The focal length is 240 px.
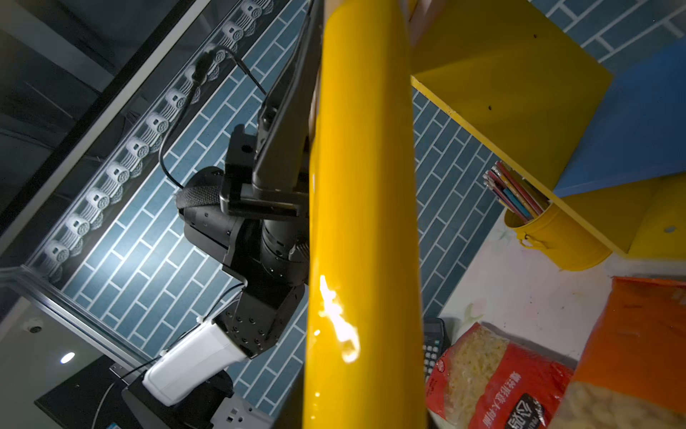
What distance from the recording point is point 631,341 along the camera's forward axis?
0.746 feet

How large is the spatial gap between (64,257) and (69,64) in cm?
172.6

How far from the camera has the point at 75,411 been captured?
1.840 feet

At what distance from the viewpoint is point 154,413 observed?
293 millimetres

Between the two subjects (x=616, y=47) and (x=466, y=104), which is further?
(x=616, y=47)

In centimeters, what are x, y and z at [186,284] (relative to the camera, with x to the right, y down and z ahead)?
(-42.3, 15.0, 63.2)

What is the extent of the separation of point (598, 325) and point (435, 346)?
1.049ft

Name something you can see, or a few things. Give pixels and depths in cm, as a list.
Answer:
- yellow pencil cup (553,238): 36.7 cm

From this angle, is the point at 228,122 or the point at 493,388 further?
the point at 228,122

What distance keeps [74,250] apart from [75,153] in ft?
4.930

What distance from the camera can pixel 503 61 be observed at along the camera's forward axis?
1.083ft

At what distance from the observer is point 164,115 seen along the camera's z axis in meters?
0.641

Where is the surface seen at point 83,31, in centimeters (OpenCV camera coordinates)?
(-201.8, -136.4, 185.3)

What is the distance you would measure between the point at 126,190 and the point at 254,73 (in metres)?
0.442

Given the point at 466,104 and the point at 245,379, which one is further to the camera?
the point at 245,379

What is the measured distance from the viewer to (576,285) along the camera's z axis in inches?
14.74

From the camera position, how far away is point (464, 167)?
2.372 feet

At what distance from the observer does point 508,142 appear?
0.321 metres
